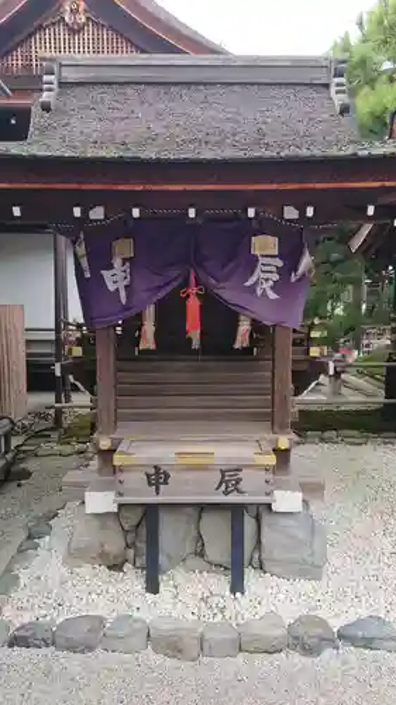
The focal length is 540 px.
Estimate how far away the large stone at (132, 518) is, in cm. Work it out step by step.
Edges: (128, 504), (128, 531)
Real size ≈ 24.0 cm
Size in the image = 531 − 504 = 27 px
Distance from the camera = focal length × real size / size in the image = 540 × 24.0 / 27 = 480.0 cm
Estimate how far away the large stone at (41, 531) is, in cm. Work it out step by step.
Edges: (28, 535), (52, 526)
Real size ≈ 26.8 cm
Size in the image = √((52 − 28)² + (535 − 526)²) = 26 px
Distance from the camera = focal length × real size / size in the image = 540 × 26.8 / 26 = 556.6 cm
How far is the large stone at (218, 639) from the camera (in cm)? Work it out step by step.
Edges: (201, 639), (239, 639)
Real size ≈ 28.3 cm
Size in the image = 239 − 201 = 38 px
Distance from the camera = focal length × real size / size in the image = 540 × 28.3 / 38 = 402.2 cm
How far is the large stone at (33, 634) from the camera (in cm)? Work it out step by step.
Edges: (10, 634), (53, 634)
Real size ≈ 32.8 cm
Size in the image = 53 − 10 = 43 px
Distance from the camera = focal length × real size / size in the image = 540 × 32.8 / 43 = 411.9 cm
